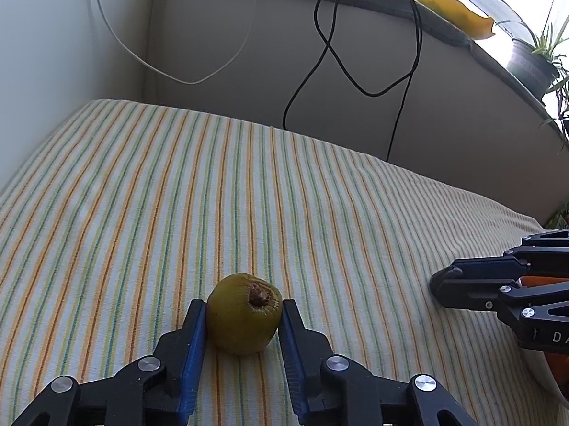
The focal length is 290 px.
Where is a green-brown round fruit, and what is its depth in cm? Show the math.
Pixel: (242, 306)
Edge pixels: (207, 301), (276, 328)
Span in the image = √((276 − 207)² + (328 − 301)²) = 74 px
Physical span ≈ 2.9 cm
Depth = focal length × physical span / span in the image = 290 × 2.9 / 74 = 11.4 cm
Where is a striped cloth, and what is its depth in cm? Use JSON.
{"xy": [138, 205], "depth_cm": 15.7}
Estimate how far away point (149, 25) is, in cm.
32.5
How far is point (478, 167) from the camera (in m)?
0.467
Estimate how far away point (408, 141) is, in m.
0.449
